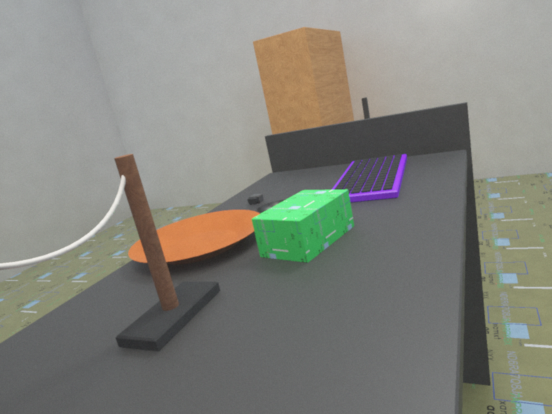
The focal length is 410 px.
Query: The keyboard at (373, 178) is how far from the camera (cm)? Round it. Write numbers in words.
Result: eighty-one centimetres
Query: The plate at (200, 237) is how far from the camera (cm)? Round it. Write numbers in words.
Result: seventy-three centimetres
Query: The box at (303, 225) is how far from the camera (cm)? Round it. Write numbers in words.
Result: fifty-three centimetres
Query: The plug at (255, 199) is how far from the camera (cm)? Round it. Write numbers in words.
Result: eighty-seven centimetres
